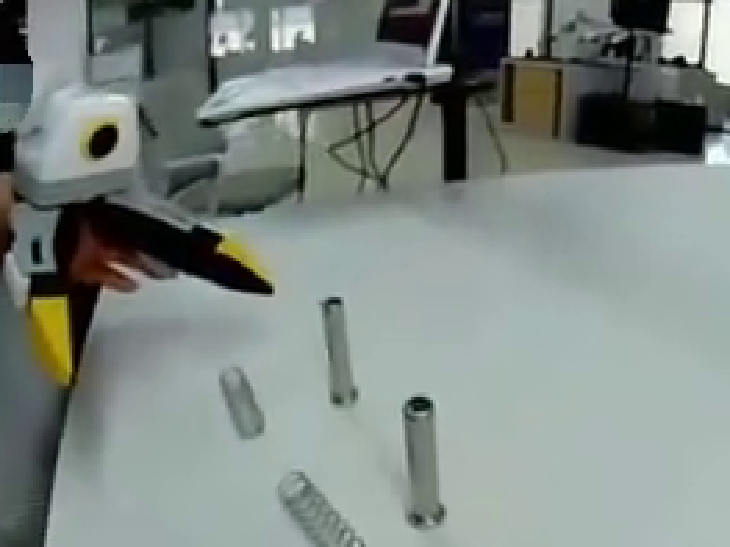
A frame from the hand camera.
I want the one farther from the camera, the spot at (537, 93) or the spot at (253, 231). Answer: the spot at (537, 93)
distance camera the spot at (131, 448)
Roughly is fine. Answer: approx. 301 mm
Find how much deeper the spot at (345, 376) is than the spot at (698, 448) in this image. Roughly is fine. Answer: approx. 59 mm
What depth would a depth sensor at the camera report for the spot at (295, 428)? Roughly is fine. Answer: approx. 303 mm
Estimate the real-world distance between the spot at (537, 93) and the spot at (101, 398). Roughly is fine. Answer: approx. 5295 mm
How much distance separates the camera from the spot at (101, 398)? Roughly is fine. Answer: approx. 354 mm
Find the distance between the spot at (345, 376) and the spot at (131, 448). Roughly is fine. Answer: approx. 129 mm
